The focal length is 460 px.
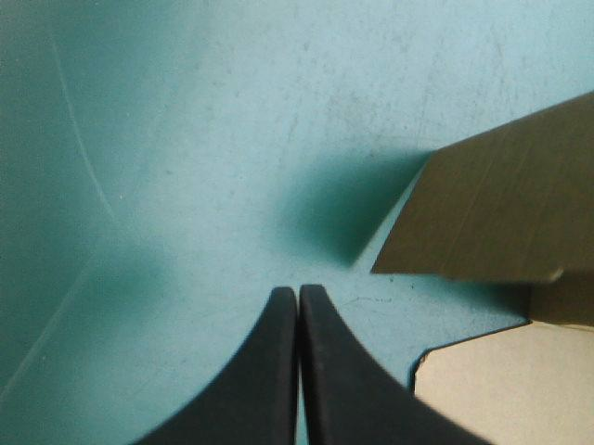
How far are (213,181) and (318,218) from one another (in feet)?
0.22

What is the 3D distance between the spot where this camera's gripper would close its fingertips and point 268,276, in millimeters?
143

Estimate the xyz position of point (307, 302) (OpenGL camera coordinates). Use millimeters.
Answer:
(3, -24, -104)

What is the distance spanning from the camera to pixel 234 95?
262 mm

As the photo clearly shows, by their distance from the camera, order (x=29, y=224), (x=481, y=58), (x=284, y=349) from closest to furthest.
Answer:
1. (x=284, y=349)
2. (x=29, y=224)
3. (x=481, y=58)

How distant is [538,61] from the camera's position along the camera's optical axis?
14.64 inches

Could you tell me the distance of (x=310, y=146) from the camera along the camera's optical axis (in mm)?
280

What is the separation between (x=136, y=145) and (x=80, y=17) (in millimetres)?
69

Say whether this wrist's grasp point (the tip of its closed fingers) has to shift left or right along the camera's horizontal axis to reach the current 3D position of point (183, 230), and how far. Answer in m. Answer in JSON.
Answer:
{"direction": "left", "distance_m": 0.060}

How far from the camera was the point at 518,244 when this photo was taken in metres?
0.19

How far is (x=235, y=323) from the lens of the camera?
0.25 metres

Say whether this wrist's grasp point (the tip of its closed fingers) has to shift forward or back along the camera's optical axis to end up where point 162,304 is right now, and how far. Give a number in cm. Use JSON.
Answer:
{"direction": "forward", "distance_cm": 11.7}

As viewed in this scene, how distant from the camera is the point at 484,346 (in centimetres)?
32.4

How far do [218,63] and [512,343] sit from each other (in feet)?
0.92

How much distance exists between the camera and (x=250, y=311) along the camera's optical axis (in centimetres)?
25.6

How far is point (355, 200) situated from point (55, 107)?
17.4 centimetres

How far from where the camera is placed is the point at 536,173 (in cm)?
20.1

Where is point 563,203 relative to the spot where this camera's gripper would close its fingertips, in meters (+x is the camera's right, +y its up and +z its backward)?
(0.102, 0.030, -0.058)

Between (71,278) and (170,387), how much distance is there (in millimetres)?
74

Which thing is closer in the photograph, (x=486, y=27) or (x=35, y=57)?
(x=35, y=57)

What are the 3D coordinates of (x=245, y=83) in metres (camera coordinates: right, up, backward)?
(-0.028, 0.067, -0.266)

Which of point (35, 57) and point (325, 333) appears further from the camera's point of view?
point (35, 57)

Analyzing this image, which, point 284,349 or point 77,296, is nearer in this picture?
point 284,349

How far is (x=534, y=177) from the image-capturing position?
0.20m

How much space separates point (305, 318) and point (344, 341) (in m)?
0.01

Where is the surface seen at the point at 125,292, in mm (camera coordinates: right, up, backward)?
(-84, -46, -230)

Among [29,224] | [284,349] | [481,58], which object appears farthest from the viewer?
[481,58]
